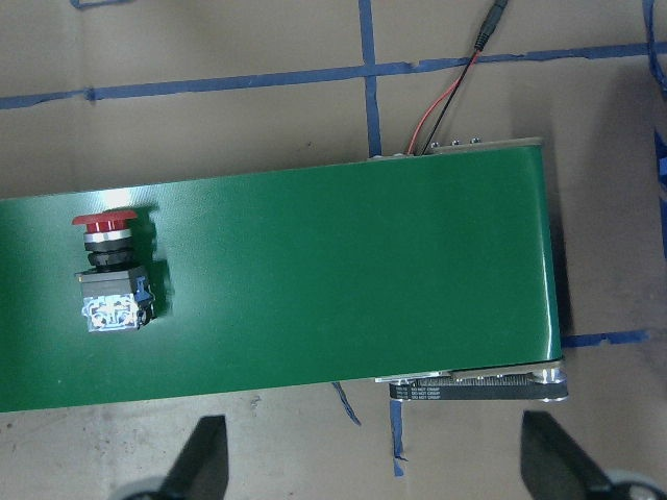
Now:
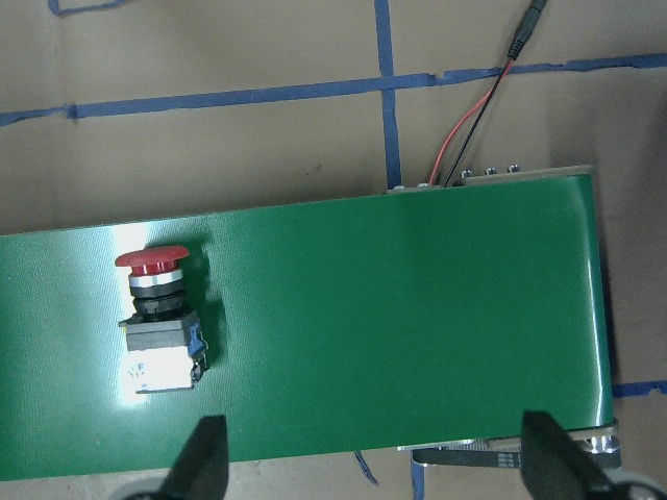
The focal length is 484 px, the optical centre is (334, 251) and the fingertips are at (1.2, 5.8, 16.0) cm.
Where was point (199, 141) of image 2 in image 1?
[203, 120]
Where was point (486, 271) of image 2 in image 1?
[449, 227]
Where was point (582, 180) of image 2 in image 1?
[533, 150]
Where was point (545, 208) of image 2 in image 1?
[501, 174]
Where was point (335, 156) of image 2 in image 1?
[323, 134]
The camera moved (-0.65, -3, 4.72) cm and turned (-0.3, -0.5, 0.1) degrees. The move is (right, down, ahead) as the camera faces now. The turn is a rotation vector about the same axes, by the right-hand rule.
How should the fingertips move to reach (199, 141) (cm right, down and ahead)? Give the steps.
In image 1: (203, 120)
Lens distortion: small
Corrected for the turn = (203, 120) rotated by (0.3, 0.5, -0.1) degrees = (207, 118)
Shift in y = 118 - 141 = -23 px
Pixels from centre = 118 - 251 = -133 px
Depth = (focal length * move down - pixels from centre * move ahead) / shift = (484 * (-3) - (-133) * 4.72) / (-23) = (-1452 - (-627.76)) / (-23) = -824.24 / (-23) = 35.8 cm
Right of the camera = (x - centre x) * depth / focal length = (199 - 334) * 35.8 / 484 = -10.0 cm
Down from the camera = (y - centre y) * depth / focal length = (141 - 251) * 35.8 / 484 = -8.1 cm
Offset = (right, down, depth) - fingertips = (-10.0, -8.1, 35.8) - (1.2, 5.8, 16.0) = (-11.2, -13.9, 19.8) cm
Between the fingers? no
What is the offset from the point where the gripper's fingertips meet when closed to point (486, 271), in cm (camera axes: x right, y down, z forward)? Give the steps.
In image 1: (449, 227)
Lens distortion: small
Corrected for the turn = (449, 227) rotated by (0.3, 0.5, -0.1) degrees = (453, 224)
Shift in y = 224 - 271 = -47 px
Pixels from centre = 224 - 251 = -27 px
Depth = (focal length * move down - pixels from centre * move ahead) / shift = (484 * (-3) - (-27) * 4.72) / (-47) = (-1452 - (-127.44)) / (-47) = -1324.56 / (-47) = 28.2 cm
Right of the camera = (x - centre x) * depth / focal length = (486 - 334) * 28.2 / 484 = 8.9 cm
Down from the camera = (y - centre y) * depth / focal length = (271 - 251) * 28.2 / 484 = 1.2 cm
Offset = (right, down, depth) - fingertips = (8.9, 1.2, 28.2) - (1.2, 5.8, 16.0) = (7.7, -4.6, 12.2) cm
Between the fingers? no
